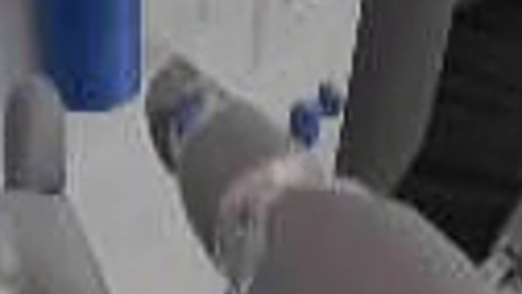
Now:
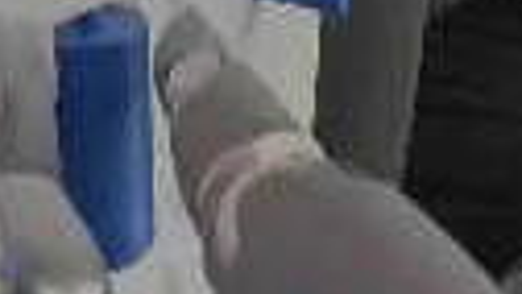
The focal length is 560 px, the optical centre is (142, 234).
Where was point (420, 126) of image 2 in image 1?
[445, 97]
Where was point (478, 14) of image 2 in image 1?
[509, 19]
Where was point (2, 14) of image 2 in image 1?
out of view
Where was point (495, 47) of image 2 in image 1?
out of view
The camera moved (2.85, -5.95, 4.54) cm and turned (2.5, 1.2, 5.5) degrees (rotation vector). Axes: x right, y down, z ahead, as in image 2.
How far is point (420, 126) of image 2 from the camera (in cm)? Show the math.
In image 1: (445, 97)
Lens distortion: too large to triangulate
Depth ≈ 150.9 cm
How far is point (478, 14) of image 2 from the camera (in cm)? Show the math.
In image 1: (509, 19)
Lens distortion: too large to triangulate
Depth ≈ 207.0 cm
